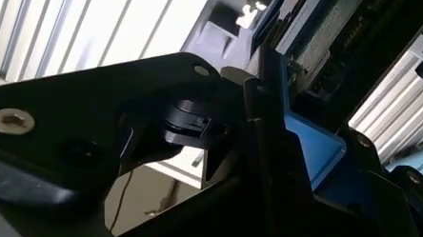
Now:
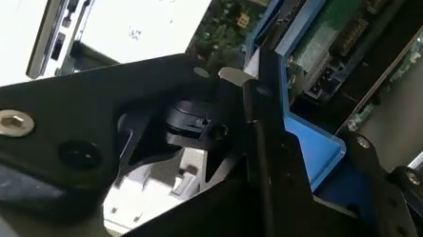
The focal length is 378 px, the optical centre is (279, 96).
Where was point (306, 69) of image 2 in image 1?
moved
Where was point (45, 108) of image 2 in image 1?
on the gripper
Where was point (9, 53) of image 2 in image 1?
out of view
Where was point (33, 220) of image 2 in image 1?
on the gripper
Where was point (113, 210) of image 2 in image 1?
hidden
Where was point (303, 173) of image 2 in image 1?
on the gripper
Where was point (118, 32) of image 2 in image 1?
out of view
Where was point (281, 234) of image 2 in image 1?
on the gripper
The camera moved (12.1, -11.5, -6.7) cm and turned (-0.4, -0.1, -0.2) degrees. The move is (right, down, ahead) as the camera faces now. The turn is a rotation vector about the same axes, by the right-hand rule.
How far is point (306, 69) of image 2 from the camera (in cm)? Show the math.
Same point in image 1: it moved, so can't triangulate
Depth by eye ≈ 14.6 cm
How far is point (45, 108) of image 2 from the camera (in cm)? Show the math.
Same point in image 1: it moves with the camera, so can't triangulate
Depth by eye ≈ 7.1 cm
